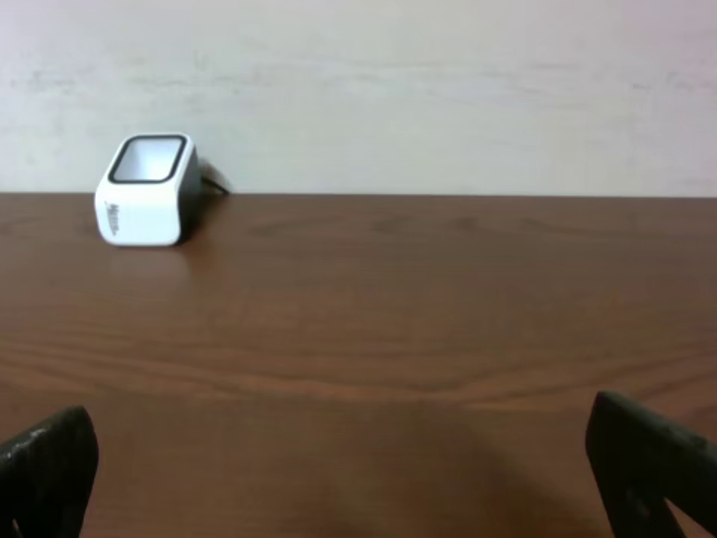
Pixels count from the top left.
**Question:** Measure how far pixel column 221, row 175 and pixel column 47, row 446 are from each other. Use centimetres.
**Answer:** 56.6

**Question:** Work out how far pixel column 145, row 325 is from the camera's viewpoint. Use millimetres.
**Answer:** 388

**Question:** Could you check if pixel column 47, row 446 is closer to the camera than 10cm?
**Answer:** yes

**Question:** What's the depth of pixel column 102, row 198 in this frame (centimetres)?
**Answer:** 46.9

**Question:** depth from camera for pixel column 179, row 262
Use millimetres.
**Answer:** 471

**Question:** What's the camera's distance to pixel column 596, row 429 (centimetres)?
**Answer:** 9.6

